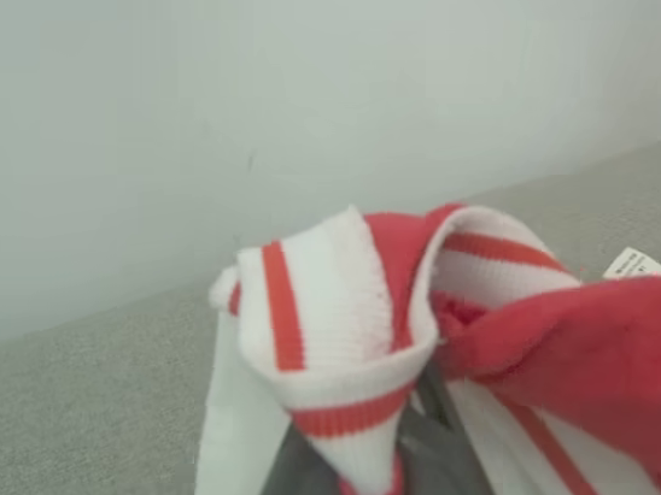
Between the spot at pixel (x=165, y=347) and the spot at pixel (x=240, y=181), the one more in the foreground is the spot at pixel (x=165, y=347).
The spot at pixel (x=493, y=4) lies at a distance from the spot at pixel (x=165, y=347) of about 458 mm.
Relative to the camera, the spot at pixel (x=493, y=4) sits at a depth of 570 mm.
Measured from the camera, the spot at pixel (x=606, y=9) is 640 mm away.
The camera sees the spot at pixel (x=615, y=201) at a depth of 447 mm.
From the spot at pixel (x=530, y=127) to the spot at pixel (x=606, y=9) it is 144 mm.
